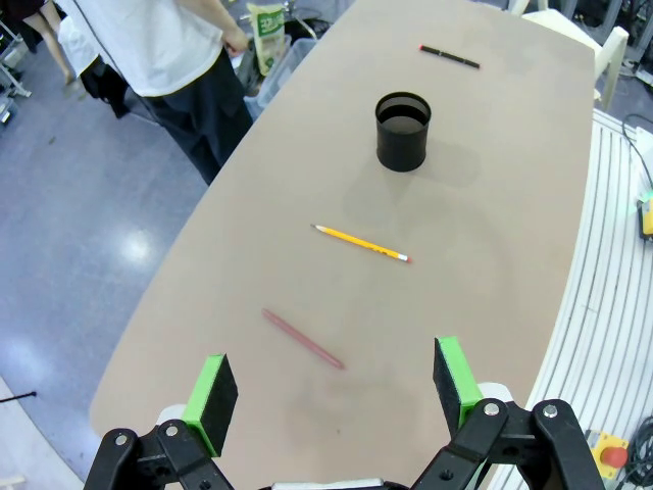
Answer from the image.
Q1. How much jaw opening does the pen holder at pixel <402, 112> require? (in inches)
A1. I'd say 2.8 inches.

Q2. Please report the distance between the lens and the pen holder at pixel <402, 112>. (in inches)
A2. Roughly 21.2 inches.

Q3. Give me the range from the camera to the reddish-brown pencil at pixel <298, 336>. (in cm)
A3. Maybe 51.0 centimeters.

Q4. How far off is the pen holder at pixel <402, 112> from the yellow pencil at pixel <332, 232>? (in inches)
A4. Just about 8.5 inches.

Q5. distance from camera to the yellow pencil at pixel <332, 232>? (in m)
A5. 0.560 meters from the camera.

